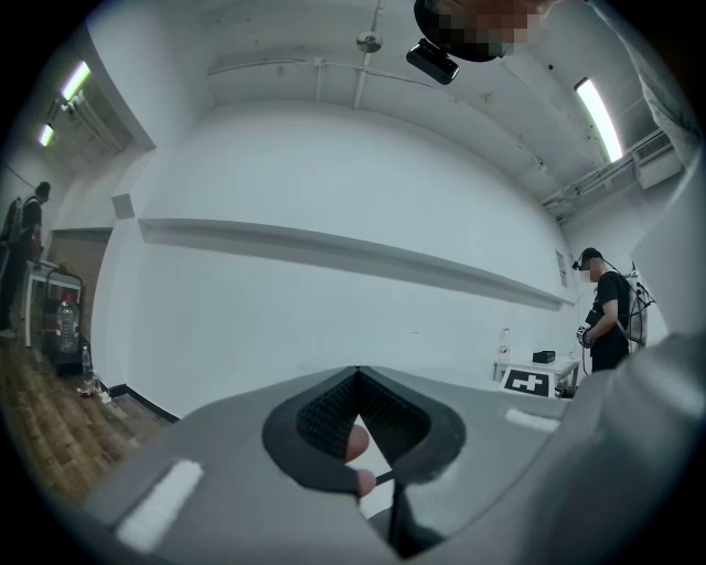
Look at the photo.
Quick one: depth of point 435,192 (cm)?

Close to 108.6 cm.

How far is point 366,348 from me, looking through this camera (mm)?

It's roughly 933 mm from the lens.

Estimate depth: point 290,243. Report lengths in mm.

Roughly 969 mm from the viewpoint.

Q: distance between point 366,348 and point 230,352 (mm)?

approx 797 mm

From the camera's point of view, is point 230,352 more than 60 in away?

nope

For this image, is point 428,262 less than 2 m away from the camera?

yep

